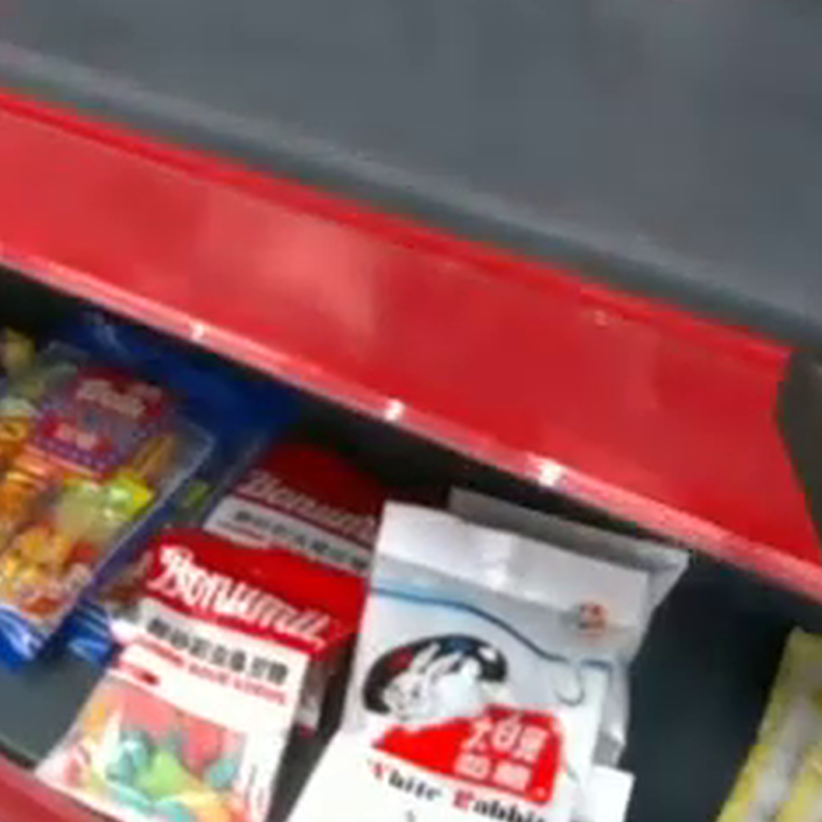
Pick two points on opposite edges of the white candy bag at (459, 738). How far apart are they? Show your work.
True span ≈ 11.8 cm
Edge pixels: (344, 704), (586, 776)
Span in the image = √((586 - 344)² + (776 - 704)²) = 252 px
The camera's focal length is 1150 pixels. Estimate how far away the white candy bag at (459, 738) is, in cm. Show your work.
Depth = focal length × true span / span in the image = 1150 × 11.8 / 252 = 53.8 cm
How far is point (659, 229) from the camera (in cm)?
20.8
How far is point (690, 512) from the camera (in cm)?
20.2
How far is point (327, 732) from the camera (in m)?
0.59
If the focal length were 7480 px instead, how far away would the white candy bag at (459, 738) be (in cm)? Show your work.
Depth = focal length × true span / span in the image = 7480 × 11.8 / 252 = 350.3 cm
